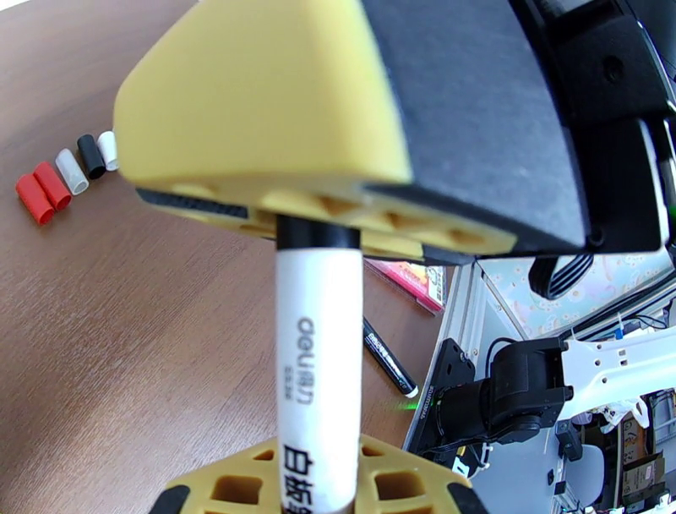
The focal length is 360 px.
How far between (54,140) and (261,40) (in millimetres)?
289

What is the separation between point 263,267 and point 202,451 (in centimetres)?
15.4

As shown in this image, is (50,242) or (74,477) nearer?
(74,477)

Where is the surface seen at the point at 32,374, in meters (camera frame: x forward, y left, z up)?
(0.147, 0.172, -0.063)

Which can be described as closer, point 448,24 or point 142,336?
point 448,24

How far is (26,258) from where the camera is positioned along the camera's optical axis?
6.65 inches

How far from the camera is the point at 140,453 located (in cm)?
17.2

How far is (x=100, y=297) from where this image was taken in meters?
0.198

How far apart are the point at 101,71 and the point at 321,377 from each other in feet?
1.213

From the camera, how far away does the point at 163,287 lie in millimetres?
230

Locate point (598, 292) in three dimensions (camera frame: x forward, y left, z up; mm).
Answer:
(482, -493, -43)

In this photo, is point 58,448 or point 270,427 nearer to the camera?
point 58,448

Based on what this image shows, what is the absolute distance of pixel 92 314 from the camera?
0.622ft

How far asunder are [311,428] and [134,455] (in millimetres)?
184

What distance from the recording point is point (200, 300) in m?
0.244

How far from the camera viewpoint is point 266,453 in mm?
73

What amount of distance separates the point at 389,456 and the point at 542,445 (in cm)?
63.8

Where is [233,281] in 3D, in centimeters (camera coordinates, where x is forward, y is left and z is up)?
(26.9, 6.8, -1.0)

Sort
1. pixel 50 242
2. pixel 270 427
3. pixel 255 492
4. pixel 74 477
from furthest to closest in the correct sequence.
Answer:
pixel 270 427, pixel 50 242, pixel 74 477, pixel 255 492

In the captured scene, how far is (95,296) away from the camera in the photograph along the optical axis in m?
0.195

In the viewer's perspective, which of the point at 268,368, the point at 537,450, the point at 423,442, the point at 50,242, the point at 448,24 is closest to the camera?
the point at 448,24

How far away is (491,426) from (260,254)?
0.816 feet

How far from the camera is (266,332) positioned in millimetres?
267
